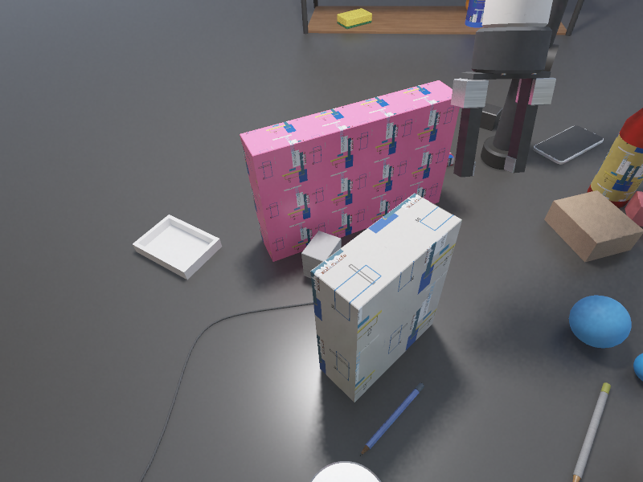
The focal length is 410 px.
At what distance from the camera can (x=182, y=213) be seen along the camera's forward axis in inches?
29.87

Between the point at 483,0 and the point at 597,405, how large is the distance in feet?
3.879

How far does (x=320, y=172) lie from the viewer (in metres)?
0.583

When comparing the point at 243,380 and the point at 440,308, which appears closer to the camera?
the point at 243,380

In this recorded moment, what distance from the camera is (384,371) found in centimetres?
53.0

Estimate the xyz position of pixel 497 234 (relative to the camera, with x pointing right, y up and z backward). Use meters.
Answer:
(0.295, 0.011, -0.690)

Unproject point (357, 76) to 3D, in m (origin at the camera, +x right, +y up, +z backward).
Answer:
(0.096, 0.439, -1.103)

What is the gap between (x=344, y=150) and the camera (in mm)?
575

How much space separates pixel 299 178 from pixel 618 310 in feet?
1.428

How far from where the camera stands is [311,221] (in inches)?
25.28

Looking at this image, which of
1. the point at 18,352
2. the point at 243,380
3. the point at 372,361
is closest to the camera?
the point at 372,361

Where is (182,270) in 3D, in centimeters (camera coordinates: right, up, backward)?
(-21.5, -4.5, -64.0)

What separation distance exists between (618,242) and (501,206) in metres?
0.182

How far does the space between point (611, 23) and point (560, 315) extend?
1.185 metres

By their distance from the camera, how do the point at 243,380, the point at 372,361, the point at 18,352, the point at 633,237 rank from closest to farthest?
1. the point at 372,361
2. the point at 243,380
3. the point at 18,352
4. the point at 633,237

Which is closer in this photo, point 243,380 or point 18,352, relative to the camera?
point 243,380

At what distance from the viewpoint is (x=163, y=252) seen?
2.260 feet

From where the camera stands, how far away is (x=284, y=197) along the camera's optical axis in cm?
58.6

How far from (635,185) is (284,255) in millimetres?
591

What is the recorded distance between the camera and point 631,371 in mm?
520

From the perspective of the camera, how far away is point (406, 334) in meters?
0.511

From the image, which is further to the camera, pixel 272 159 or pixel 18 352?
pixel 18 352

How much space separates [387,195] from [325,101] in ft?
1.463
